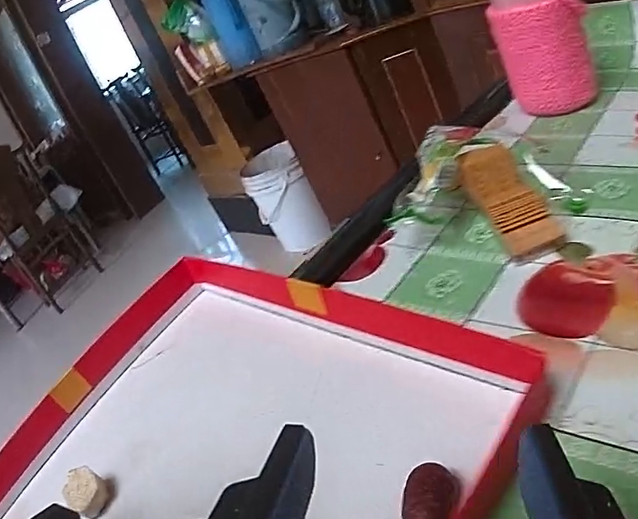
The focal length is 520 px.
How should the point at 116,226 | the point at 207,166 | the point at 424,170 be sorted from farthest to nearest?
the point at 116,226
the point at 207,166
the point at 424,170

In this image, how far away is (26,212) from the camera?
2752 mm

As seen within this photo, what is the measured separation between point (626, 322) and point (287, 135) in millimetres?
1619

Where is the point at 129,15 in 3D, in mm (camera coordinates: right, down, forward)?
(-845, -1041, 1948)

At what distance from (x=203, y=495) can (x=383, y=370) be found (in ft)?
0.341

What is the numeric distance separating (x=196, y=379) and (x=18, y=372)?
2847 millimetres

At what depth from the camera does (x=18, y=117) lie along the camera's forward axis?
4.015 m

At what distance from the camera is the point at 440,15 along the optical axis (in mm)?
1269

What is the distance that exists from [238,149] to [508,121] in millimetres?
1792

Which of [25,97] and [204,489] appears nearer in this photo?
[204,489]

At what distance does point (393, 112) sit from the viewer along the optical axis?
1.453m

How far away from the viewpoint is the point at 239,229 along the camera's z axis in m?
2.486

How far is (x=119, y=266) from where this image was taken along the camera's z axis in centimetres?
298.1

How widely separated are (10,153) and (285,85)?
82.55 inches

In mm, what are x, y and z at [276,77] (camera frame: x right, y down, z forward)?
(-147, -573, 1573)

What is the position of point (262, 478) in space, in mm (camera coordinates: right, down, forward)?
(-12, 42, 95)

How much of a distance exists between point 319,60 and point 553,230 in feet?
4.224

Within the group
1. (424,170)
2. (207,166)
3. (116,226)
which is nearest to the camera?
(424,170)

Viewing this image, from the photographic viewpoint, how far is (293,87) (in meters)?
1.558

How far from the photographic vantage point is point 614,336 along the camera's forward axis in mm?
197

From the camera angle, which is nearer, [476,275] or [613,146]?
[476,275]

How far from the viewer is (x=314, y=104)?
155.6cm

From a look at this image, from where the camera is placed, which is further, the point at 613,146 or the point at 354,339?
the point at 613,146
